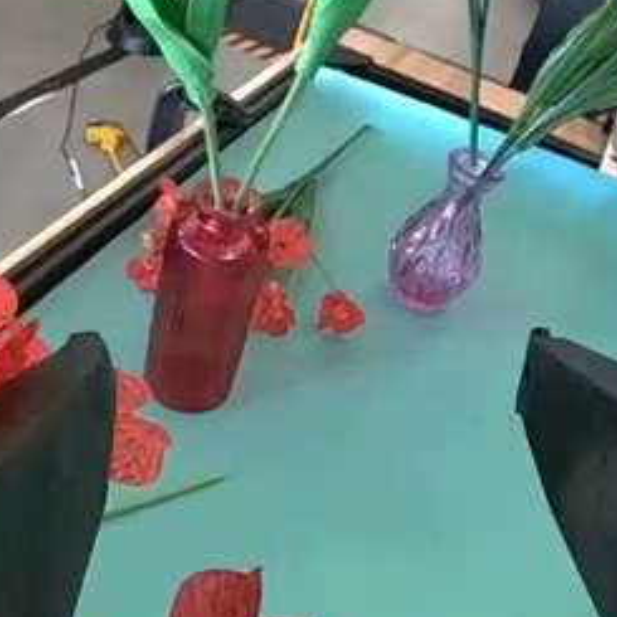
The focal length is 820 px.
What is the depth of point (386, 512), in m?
0.427
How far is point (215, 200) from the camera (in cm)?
39.5
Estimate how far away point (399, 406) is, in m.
0.486
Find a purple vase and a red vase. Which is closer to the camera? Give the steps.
Purple vase: at (436, 243), depth ≈ 52.7 cm
Red vase: at (212, 260), depth ≈ 39.2 cm
Comparison: 39.2 < 52.7
Answer: red vase
